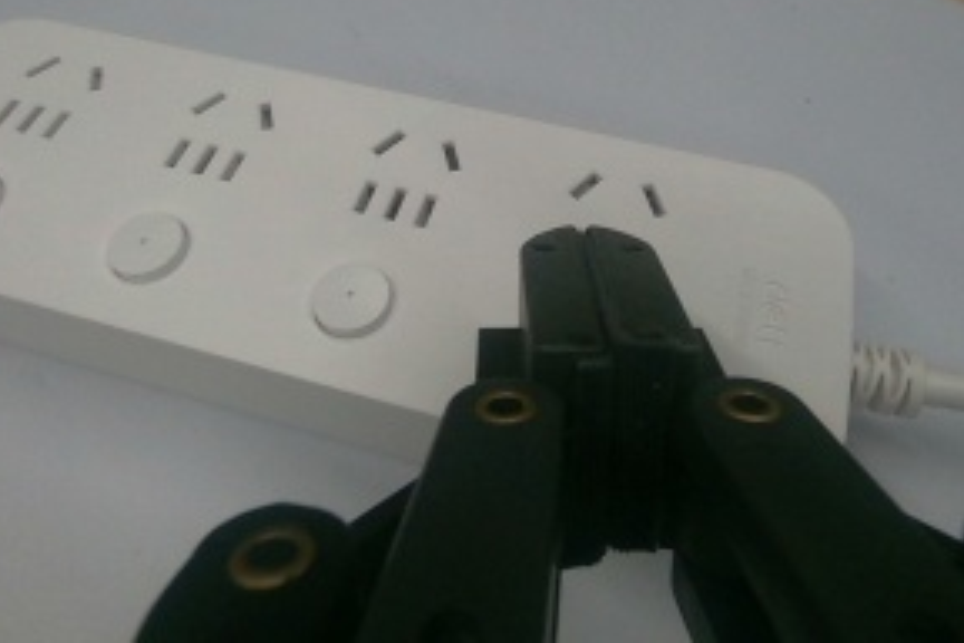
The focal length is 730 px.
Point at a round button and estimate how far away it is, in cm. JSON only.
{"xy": [353, 299], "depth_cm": 13.0}
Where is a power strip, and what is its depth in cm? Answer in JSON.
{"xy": [232, 229], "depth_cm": 14.1}
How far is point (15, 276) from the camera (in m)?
0.136
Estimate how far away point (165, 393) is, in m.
0.156
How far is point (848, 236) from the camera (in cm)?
13.8
